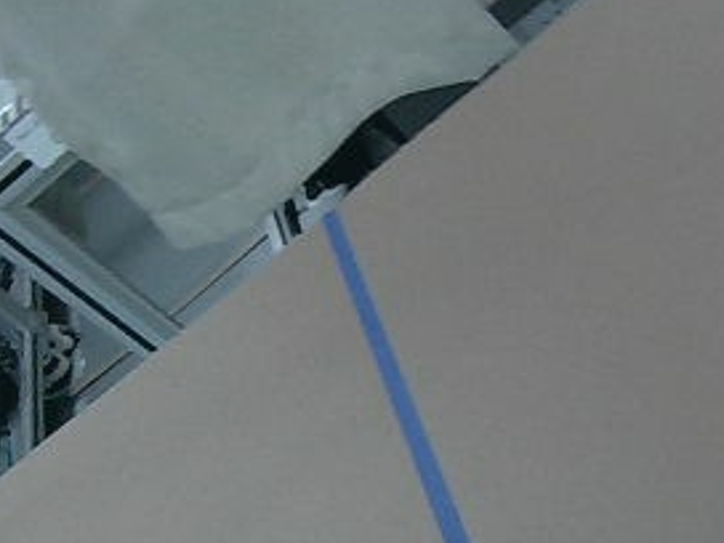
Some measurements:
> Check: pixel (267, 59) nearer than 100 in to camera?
yes
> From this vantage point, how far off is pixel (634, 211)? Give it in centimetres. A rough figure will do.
The camera is 54 cm from pixel (634, 211).
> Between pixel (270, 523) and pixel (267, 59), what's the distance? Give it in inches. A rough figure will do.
Estimated: 30 in.
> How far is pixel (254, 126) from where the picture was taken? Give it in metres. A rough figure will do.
It's 1.27 m away.
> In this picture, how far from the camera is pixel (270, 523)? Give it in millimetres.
It's 566 mm away.
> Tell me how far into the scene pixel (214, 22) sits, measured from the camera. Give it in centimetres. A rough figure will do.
Close to 121 cm.
